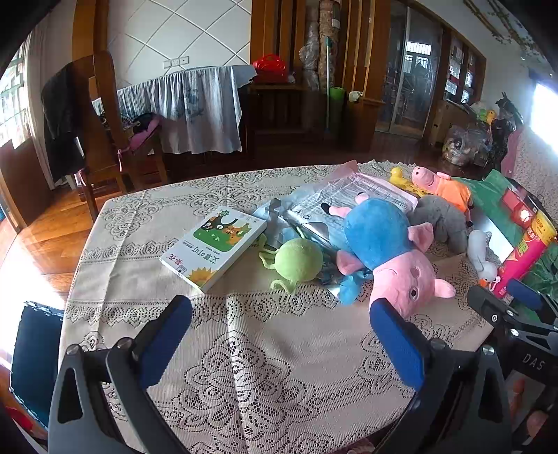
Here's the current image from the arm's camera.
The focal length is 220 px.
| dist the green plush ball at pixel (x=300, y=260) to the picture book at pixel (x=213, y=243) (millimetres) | 145 |
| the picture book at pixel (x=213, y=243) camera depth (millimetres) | 336 |
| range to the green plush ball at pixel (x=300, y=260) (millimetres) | 288 |
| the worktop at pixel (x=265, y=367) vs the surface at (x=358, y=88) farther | surface at (x=358, y=88) |
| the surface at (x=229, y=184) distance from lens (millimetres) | 490 |
